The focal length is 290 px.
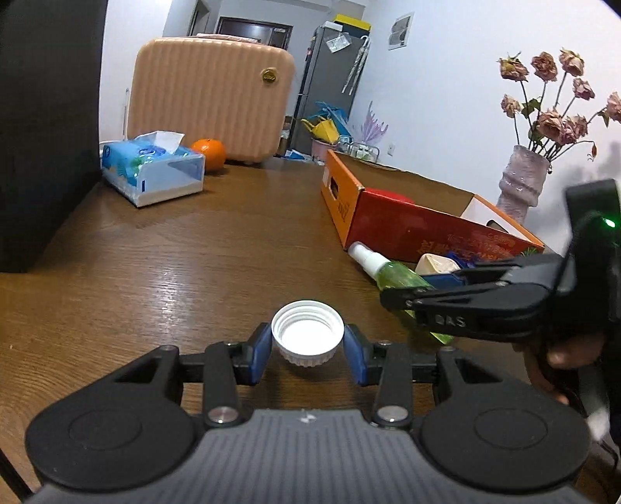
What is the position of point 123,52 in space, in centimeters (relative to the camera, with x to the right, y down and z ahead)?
(-167.3, -185.8, 170.7)

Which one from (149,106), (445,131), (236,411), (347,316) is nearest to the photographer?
(236,411)

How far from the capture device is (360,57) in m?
2.526

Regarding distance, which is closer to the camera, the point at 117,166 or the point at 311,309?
the point at 311,309

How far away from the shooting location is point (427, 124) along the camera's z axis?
1519 mm

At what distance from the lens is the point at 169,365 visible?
0.253 feet

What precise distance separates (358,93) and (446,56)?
154.2 cm

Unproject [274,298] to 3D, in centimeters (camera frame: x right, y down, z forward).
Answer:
(-2.6, 3.2, 22.2)

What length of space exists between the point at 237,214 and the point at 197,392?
0.783 feet

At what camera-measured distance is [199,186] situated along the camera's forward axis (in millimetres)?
360

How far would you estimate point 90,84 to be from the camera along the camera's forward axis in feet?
0.790

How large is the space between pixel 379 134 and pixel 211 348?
2360 millimetres

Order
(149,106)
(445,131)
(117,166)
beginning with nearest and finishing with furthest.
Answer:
1. (117,166)
2. (149,106)
3. (445,131)

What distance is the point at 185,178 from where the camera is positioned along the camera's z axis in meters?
0.335

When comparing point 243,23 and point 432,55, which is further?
point 243,23

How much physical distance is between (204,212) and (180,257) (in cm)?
9.8

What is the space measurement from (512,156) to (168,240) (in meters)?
0.864

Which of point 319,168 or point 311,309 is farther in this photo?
point 319,168

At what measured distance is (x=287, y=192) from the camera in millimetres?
438

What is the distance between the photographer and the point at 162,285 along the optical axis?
201 mm

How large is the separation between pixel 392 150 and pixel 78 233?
202.4cm

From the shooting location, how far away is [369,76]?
7.884ft

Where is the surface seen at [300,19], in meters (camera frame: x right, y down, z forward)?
(-0.137, -3.789, 3.454)
